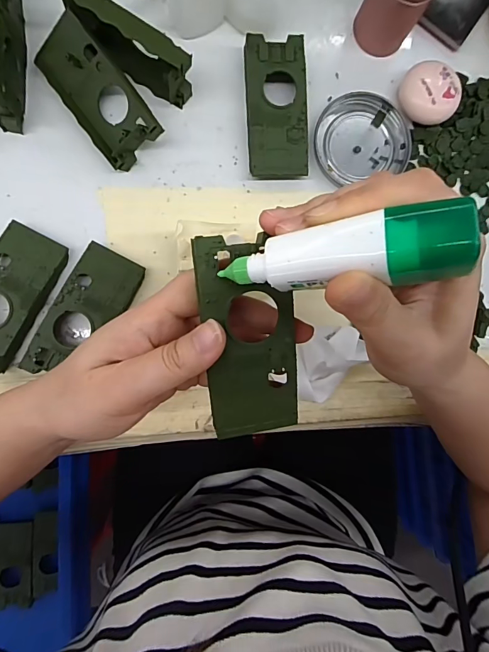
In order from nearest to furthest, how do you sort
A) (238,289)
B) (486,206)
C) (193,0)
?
(238,289) → (193,0) → (486,206)

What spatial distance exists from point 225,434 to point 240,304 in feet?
0.232

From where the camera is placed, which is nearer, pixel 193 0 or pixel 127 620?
pixel 127 620

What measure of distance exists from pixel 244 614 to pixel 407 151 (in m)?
0.361

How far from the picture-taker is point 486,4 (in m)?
0.326

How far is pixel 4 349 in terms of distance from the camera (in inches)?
10.80

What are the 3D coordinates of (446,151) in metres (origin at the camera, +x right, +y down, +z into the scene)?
(0.171, -0.147, 0.326)

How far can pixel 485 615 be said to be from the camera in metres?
0.253

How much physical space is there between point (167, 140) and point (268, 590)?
335mm

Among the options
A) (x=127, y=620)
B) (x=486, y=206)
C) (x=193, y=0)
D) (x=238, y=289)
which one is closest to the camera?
(x=238, y=289)

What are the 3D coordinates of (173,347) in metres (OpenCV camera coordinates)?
(-0.033, 0.010, 0.180)

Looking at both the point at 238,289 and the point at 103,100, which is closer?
the point at 238,289

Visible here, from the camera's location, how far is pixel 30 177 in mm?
297

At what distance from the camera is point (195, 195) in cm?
30.9

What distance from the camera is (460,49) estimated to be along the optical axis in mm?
329

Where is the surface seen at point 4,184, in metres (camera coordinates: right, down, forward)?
(-0.184, -0.108, 0.295)

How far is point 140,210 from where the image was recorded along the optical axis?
304 millimetres

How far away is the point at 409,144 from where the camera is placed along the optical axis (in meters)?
0.320

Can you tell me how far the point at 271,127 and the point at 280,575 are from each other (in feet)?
1.076

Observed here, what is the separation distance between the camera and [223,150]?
31.1cm

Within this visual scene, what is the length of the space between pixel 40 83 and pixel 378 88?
10.72 inches

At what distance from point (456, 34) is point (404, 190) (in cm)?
29.6
